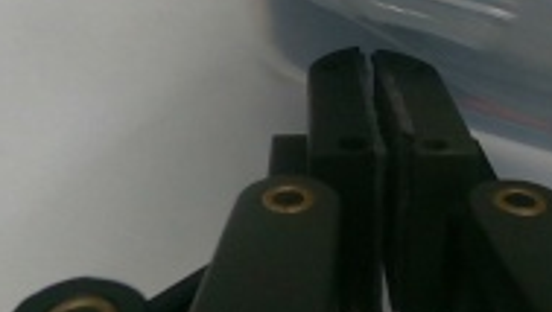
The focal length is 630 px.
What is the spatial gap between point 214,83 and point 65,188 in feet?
0.12

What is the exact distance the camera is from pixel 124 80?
0.14m

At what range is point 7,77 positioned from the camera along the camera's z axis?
0.14 meters

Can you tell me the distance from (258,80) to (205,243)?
0.04 meters

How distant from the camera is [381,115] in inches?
3.99

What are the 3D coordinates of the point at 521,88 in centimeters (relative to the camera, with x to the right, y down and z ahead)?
(4.5, -1.2, 11.4)

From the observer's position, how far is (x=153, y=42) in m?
0.14

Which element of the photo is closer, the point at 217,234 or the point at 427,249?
the point at 427,249

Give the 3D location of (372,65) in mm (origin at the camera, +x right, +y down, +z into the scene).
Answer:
(19, -18, 122)

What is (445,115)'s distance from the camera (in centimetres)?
9.2

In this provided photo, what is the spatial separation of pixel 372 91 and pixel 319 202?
35 mm

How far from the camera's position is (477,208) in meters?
0.07

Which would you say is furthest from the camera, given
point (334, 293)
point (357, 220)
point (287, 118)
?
point (287, 118)

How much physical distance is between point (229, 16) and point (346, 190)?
0.241 feet

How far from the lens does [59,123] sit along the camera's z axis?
13.9 centimetres

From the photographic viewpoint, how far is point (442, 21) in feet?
0.33

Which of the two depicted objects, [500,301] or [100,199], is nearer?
[500,301]

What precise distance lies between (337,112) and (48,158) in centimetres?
7.0

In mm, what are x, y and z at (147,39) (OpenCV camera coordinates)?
(-29, -27, 145)

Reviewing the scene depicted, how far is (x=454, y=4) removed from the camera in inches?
3.73

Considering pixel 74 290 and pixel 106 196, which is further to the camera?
pixel 106 196

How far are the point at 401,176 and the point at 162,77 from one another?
0.241 ft

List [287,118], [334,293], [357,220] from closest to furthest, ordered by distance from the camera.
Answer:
[334,293] → [357,220] → [287,118]
